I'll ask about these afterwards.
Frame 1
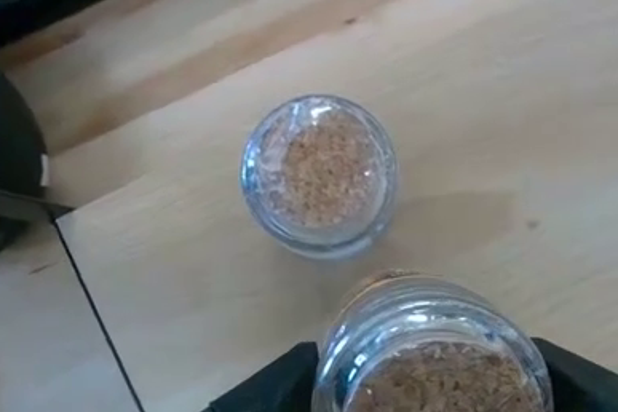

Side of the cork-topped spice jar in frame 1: right.
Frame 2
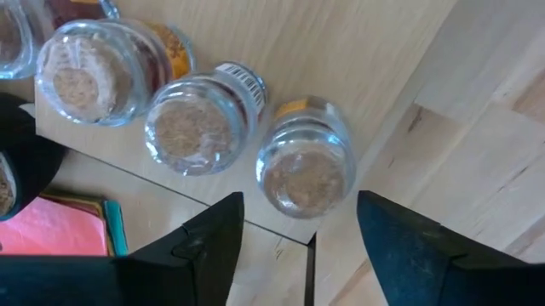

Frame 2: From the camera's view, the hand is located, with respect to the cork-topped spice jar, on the right.
